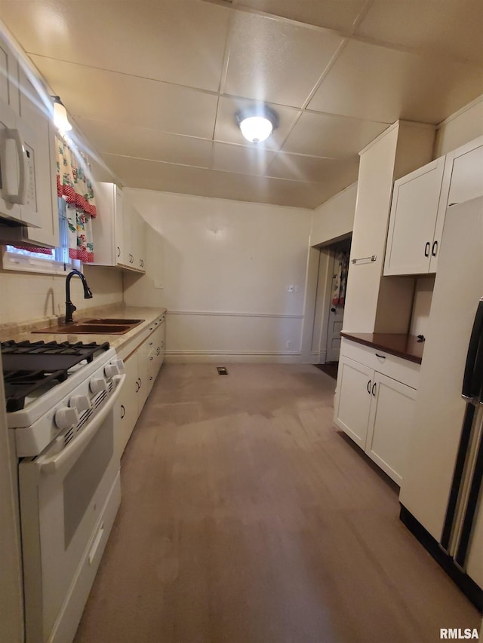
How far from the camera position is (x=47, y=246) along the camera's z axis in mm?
1348

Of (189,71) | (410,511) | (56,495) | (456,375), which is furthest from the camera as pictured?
(189,71)

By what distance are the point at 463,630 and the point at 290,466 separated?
3.29 ft

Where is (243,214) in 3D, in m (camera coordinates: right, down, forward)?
(0.03, -1.72, 4.00)

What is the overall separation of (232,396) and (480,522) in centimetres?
220

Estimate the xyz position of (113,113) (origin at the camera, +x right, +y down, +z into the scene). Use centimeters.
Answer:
(-107, -174, 208)

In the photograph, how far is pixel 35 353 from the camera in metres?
1.10

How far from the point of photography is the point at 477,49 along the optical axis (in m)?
1.39

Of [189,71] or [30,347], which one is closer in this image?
[30,347]

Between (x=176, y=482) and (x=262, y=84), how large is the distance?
2.73 metres

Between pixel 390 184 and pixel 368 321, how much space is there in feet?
3.83

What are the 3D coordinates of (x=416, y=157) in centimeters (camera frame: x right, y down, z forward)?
(145, -135, 206)

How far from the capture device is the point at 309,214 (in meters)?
4.18

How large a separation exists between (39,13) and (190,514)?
9.28 feet

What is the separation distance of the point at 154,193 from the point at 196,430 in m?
3.37

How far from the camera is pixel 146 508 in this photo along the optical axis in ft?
4.67

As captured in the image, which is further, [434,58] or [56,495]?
[434,58]

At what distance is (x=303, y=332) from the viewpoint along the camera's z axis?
4398mm

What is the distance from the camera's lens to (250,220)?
402 centimetres

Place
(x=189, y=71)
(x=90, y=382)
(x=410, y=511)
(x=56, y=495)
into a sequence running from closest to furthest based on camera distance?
1. (x=56, y=495)
2. (x=90, y=382)
3. (x=410, y=511)
4. (x=189, y=71)

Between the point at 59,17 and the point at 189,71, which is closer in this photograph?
the point at 59,17

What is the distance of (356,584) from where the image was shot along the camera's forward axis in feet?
3.63

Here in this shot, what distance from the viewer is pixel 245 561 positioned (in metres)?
1.18
